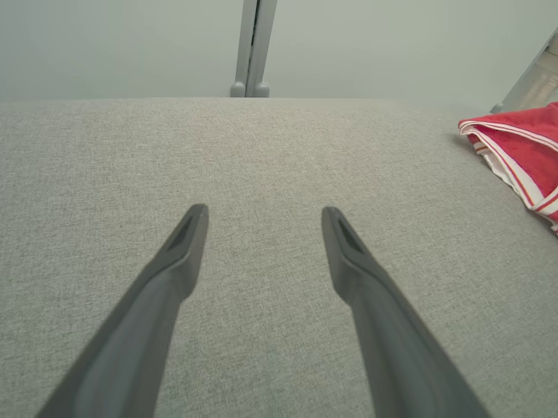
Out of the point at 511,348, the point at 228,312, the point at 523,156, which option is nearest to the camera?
the point at 228,312

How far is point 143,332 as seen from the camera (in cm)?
6.0

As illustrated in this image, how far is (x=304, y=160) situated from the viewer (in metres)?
0.30

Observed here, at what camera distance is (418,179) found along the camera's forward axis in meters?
0.32

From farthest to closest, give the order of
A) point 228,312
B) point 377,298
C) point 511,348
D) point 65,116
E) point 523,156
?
point 523,156
point 65,116
point 511,348
point 228,312
point 377,298

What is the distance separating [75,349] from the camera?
14.0cm

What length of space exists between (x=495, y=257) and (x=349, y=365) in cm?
18.6

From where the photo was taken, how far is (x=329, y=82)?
802mm

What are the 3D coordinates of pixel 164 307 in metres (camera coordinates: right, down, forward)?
(-0.028, 0.025, 0.068)

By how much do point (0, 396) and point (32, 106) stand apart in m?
0.29

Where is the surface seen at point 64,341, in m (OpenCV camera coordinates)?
(-0.114, 0.071, 0.140)

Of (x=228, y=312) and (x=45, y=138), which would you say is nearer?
(x=228, y=312)

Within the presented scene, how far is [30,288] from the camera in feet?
0.50

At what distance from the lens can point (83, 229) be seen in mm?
184

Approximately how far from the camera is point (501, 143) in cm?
38.5

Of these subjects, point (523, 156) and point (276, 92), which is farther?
point (276, 92)

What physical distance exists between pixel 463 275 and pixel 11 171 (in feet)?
1.24

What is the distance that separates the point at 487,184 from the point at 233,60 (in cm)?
58.1

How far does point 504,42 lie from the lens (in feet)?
3.01

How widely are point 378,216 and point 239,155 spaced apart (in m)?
0.14

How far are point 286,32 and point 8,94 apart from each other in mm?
628

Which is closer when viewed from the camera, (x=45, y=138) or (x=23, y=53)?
(x=45, y=138)

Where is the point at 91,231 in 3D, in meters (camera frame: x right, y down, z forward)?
(-0.130, 0.016, 0.185)
